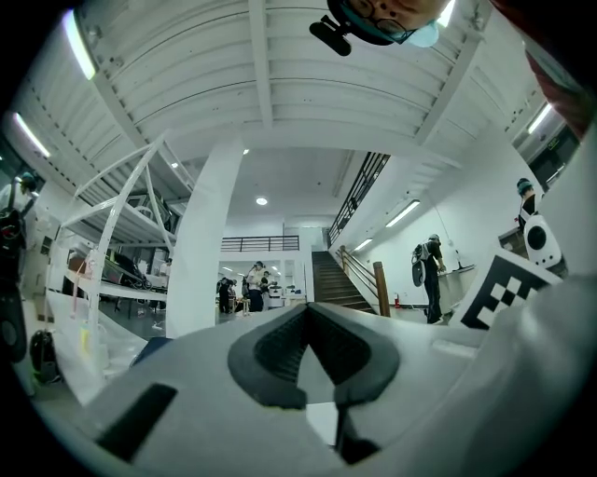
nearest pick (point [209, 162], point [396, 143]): Point [209, 162].
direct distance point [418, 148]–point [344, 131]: 1.13 m.
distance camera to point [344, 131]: 1.42 m.
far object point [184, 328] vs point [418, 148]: Point [418, 148].
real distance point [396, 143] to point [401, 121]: 0.32 m.
